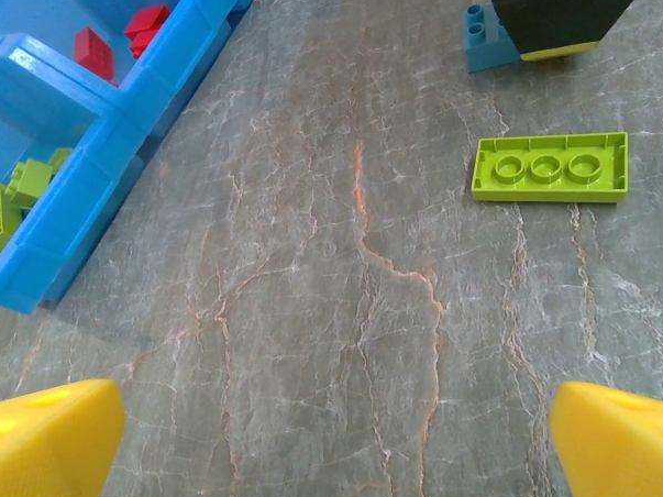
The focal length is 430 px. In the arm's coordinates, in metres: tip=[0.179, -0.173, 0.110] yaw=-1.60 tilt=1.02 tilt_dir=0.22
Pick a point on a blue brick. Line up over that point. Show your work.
Blue brick: pixel (487, 44)
Where the gripper would land: (433, 442)
Error right in the image ≈ 0.058 m
Error up in the image ≈ 0.201 m
Image right, in the arm's axes = (cos(yaw), sin(yaw)) = (cos(-1.60), sin(-1.60)) = (-0.029, -1.000)
Image up, in the arm's axes = (-sin(yaw), cos(yaw)) = (1.000, -0.029)
Move = error right · image right + error up · image up = 0.058 · (-0.029, -1.000) + 0.201 · (1.000, -0.029) = (0.199, -0.064) m
Target = tip + move = (0.179, -0.173) + (0.199, -0.064) = (0.378, -0.237) m
Length of the move = √(0.199² + (-0.064)²) = 0.209 m
Already lined up (within 0.02 m)? 0.209 ≥ 0.02, so no
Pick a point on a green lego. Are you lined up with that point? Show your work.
Green lego: pixel (561, 168)
Where the gripper would land: (433, 442)
Error right in the image ≈ 0.075 m
Error up in the image ≈ 0.111 m
Image right, in the arm's axes = (cos(yaw), sin(yaw)) = (cos(-1.60), sin(-1.60)) = (-0.029, -1.000)
Image up, in the arm's axes = (-sin(yaw), cos(yaw)) = (1.000, -0.029)
Move = error right · image right + error up · image up = 0.075 · (-0.029, -1.000) + 0.111 · (1.000, -0.029) = (0.109, -0.078) m
Target = tip + move = (0.179, -0.173) + (0.109, -0.078) = (0.288, -0.251) m
Length of the move = √(0.109² + (-0.078)²) = 0.134 m
Lined up (within 0.02 m)? 0.134 ≥ 0.02, so no
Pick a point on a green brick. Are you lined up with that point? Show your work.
Green brick: pixel (1, 214)
Where the gripper would land: (433, 442)
Error right in the image ≈ -0.337 m
Error up in the image ≈ 0.183 m
Image right, in the arm's axes = (cos(yaw), sin(yaw)) = (cos(-1.60), sin(-1.60)) = (-0.029, -1.000)
Image up, in the arm's axes = (-sin(yaw), cos(yaw)) = (1.000, -0.029)
Move = error right · image right + error up · image up = -0.337 · (-0.029, -1.000) + 0.183 · (1.000, -0.029) = (0.193, 0.332) m
Target = tip + move = (0.179, -0.173) + (0.193, 0.332) = (0.372, 0.159) m
Length of the move = √(0.193² + 0.332²) = 0.384 m
Lined up (within 0.02 m)? 0.384 ≥ 0.02, so no
